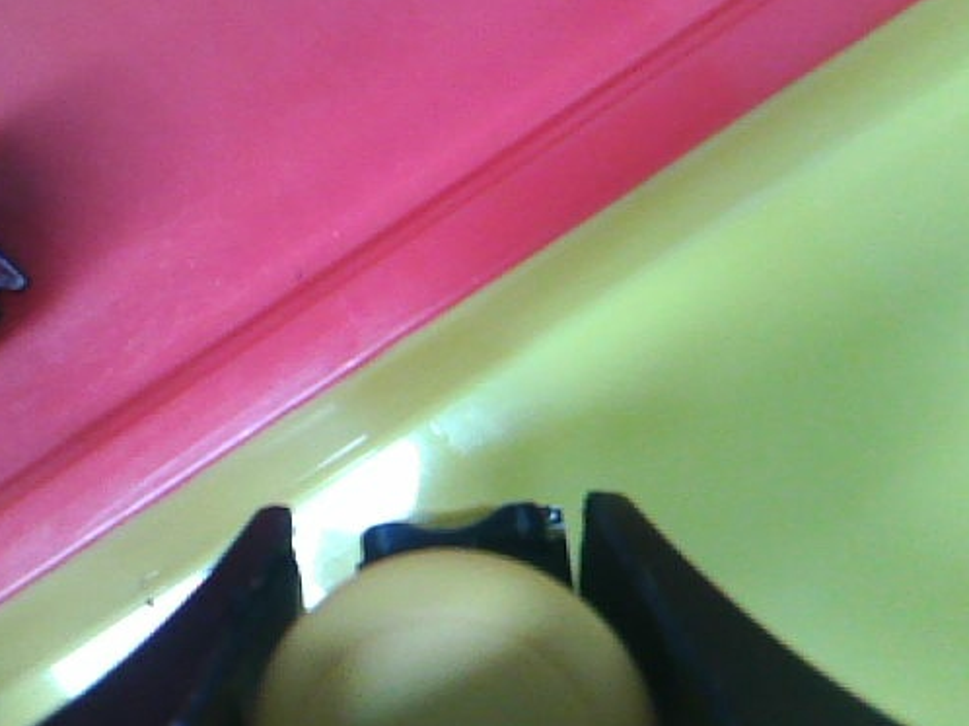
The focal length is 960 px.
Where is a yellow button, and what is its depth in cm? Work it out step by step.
Position in the image: (448, 680)
Opposite edges: (265, 676), (641, 676)
Size in the image = 641 − 265 = 376 px
True size ≈ 3.4 cm
Distance = focal length × true size / size in the image = 960 × 3.4 / 376 = 8.7 cm
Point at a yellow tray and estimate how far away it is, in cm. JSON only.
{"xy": [829, 320], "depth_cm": 18.3}
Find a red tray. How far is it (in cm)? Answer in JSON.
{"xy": [304, 63], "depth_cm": 20.2}
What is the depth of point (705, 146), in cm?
16.6
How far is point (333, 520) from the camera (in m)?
0.191
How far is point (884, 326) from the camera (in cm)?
18.2
